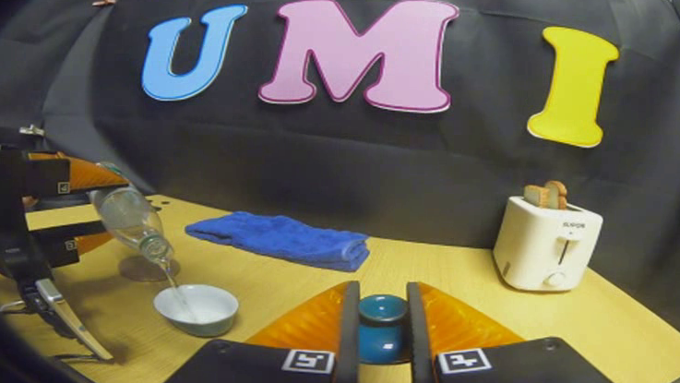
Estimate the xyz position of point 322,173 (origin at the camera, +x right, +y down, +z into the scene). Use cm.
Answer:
(-3.6, -4.2, 56.3)

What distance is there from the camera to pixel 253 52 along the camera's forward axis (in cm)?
51.1

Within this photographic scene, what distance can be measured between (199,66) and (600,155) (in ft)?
3.17

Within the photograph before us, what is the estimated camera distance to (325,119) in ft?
1.72

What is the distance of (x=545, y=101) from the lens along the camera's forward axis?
40.0 cm

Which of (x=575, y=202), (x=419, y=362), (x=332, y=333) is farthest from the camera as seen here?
(x=575, y=202)

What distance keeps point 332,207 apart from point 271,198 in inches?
5.65

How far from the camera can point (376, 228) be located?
1.891ft

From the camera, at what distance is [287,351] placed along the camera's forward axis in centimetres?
7.1

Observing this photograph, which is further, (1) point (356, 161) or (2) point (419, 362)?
(1) point (356, 161)

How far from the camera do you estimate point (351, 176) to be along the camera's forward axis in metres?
0.55

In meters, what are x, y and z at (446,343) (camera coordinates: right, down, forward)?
(0.035, 0.061, 0.078)

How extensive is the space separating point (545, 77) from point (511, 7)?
0.624ft

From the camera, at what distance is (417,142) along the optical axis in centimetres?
49.7

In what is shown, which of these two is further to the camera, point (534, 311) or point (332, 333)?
point (534, 311)

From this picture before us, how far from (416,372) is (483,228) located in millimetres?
530

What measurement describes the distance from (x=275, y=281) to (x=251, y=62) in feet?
1.62

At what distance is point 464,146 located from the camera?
1.563 ft

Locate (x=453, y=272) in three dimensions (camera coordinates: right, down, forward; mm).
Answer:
(185, 155, 421)

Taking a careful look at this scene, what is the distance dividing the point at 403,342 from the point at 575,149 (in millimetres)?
573

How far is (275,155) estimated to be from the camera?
577 millimetres

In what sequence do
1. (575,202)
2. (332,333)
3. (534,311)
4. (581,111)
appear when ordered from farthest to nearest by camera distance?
1. (575,202)
2. (581,111)
3. (534,311)
4. (332,333)

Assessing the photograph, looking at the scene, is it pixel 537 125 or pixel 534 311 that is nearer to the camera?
pixel 534 311
